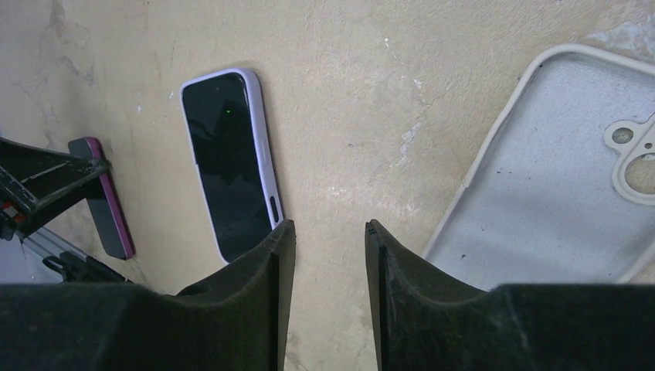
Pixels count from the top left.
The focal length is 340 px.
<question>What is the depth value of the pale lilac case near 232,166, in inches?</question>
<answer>About 9.5 inches.</answer>
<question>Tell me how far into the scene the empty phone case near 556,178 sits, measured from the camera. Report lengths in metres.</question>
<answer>That's 0.150 metres.</answer>
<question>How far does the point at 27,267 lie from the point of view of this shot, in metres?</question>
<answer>0.640 metres from the camera.</answer>
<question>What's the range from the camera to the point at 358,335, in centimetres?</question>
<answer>Looks like 24.2 centimetres.</answer>
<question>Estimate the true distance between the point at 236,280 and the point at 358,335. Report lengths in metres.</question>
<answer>My estimate is 0.186 metres.</answer>
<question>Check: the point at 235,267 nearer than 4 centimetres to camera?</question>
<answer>nope</answer>
